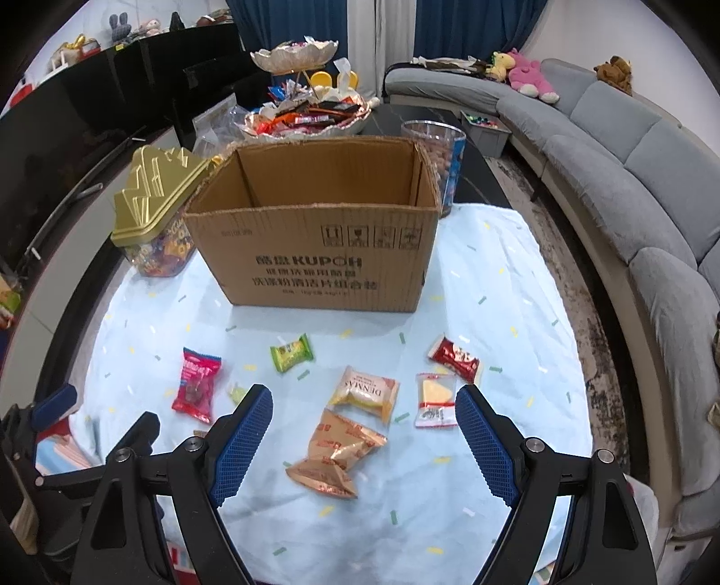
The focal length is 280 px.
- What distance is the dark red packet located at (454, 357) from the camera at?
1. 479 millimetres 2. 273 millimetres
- 2.
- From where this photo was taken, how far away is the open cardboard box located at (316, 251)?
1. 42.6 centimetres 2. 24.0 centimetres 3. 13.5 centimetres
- 2.
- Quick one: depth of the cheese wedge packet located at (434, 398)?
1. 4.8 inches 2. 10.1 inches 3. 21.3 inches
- 2.
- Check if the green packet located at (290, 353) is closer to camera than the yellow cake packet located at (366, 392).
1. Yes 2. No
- 2.
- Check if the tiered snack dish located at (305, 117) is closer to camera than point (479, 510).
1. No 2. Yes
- 1.
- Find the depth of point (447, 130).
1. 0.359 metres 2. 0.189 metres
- 1.
